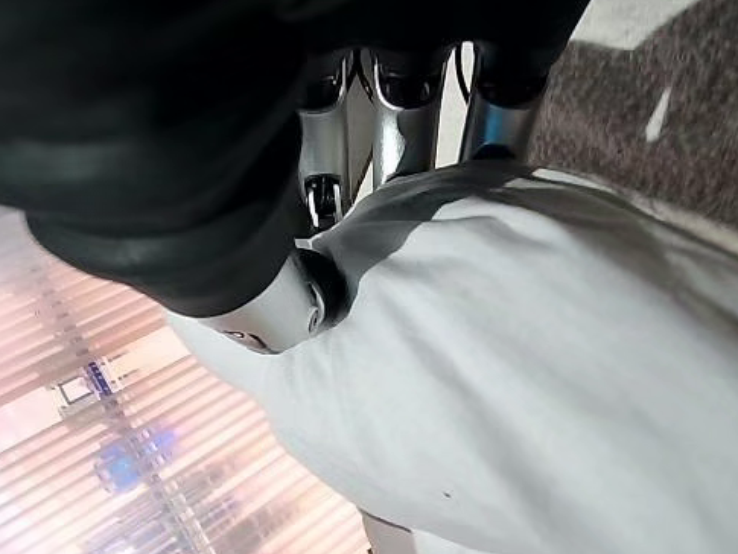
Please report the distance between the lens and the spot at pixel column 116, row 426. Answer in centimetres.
About 98.0 cm from the camera.
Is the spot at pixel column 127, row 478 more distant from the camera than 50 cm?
Yes.
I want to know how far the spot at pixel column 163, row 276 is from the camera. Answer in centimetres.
Roughly 7.9 cm.
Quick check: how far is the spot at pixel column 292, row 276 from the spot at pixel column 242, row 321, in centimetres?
I'd say 1.3 cm.
